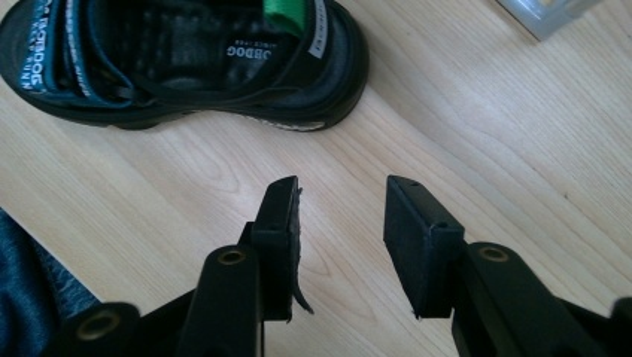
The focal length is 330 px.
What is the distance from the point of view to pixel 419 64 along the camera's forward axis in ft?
0.61

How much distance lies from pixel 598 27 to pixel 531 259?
0.14 metres

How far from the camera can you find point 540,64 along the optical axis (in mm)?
183

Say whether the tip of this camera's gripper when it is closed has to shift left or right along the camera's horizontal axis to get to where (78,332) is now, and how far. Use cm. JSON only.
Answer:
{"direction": "left", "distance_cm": 4.7}

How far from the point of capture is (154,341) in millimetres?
59

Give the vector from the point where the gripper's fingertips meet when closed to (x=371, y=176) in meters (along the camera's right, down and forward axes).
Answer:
(0.025, -0.008, 0.081)

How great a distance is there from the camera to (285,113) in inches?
6.50

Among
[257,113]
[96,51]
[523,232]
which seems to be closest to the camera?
[96,51]

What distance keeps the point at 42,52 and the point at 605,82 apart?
0.28m

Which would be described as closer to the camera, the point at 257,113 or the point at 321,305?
the point at 257,113

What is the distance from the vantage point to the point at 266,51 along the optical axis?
0.16 metres

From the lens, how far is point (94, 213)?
0.21 meters

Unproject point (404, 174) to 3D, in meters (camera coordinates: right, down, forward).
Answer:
(0.053, -0.002, 0.192)

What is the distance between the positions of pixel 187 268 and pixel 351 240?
0.344ft

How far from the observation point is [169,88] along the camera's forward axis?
12.7cm

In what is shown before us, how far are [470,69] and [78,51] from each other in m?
0.19

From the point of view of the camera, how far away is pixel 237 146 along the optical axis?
0.20 meters

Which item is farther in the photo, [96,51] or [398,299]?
[398,299]

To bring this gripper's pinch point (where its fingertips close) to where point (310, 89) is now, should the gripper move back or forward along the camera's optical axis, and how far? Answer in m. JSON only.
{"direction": "forward", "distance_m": 0.049}

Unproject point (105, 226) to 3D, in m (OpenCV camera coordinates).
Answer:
(-0.135, 0.031, 0.206)

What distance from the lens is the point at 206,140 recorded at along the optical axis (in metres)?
0.20

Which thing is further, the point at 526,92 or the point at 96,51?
the point at 526,92

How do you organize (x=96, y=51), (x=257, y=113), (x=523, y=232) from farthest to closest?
1. (x=523, y=232)
2. (x=257, y=113)
3. (x=96, y=51)

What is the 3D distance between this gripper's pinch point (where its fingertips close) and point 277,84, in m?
0.05

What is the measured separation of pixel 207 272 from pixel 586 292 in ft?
0.74

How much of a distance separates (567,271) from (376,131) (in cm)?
13.9

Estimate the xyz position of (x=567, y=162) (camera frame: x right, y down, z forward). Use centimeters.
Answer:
(14.5, -0.9, 18.5)
